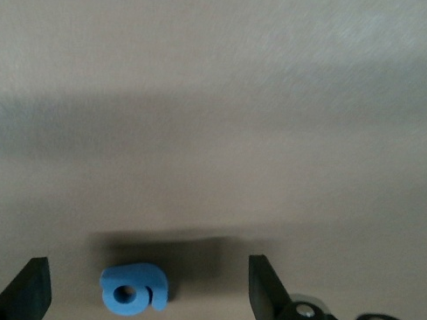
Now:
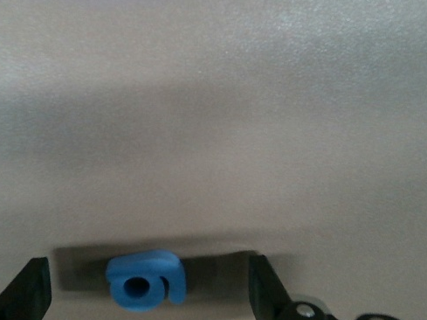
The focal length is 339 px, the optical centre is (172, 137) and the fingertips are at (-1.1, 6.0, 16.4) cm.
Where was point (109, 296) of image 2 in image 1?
[101, 301]
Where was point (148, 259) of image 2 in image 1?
[136, 270]
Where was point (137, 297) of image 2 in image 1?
[125, 303]
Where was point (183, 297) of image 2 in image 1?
[165, 303]
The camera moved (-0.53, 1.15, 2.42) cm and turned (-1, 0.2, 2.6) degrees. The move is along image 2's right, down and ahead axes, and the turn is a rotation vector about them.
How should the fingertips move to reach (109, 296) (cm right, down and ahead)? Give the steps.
In image 1: (101, 301)
Lens distortion: small
With the camera's turn undone = (101, 301) rotated by (1, -0.2, -2.6) degrees = (108, 297)
Parallax in x = 108 - 109 = -1 px, too small to triangulate
Depth by eye ≈ 15.4 cm
Right of the camera = (x - centre x) · depth / focal length = (109 - 172) · 15.4 / 339 = -2.9 cm
Down from the camera = (y - centre y) · depth / focal length = (296 - 137) · 15.4 / 339 = 7.2 cm
From the fingertips = (right, down, depth) - fingertips = (-2.9, 7.2, 15.4) - (-1.1, 6.0, 16.4) = (-1.8, 1.2, -1.0) cm
Would closing now pinch that exact spot? maybe
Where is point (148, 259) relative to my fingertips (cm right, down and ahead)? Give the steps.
In image 1: (136, 270)
Lens distortion: small
With the camera's turn undone = (136, 270) rotated by (1, -0.2, -2.6) degrees = (141, 265)
Parallax in x = 141 - 148 = -7 px, too small to triangulate
Depth by eye ≈ 14.3 cm
Right of the camera = (x - centre x) · depth / focal length = (148 - 172) · 14.3 / 339 = -1.0 cm
Down from the camera = (y - centre y) · depth / focal length = (259 - 137) · 14.3 / 339 = 5.1 cm
From the fingertips = (right, down, depth) - fingertips = (-1.0, 5.1, 14.3) - (-1.1, 6.0, 16.4) = (0.1, -0.9, -2.1) cm
Would closing now pinch that exact spot? maybe
